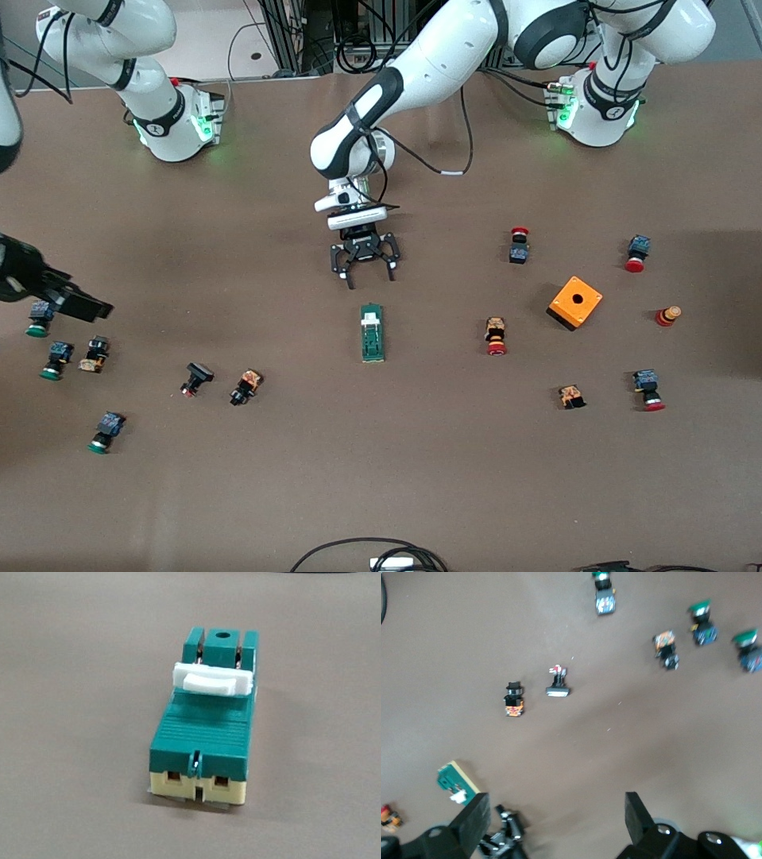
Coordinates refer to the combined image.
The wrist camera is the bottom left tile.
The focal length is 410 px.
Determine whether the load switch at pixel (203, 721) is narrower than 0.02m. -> no
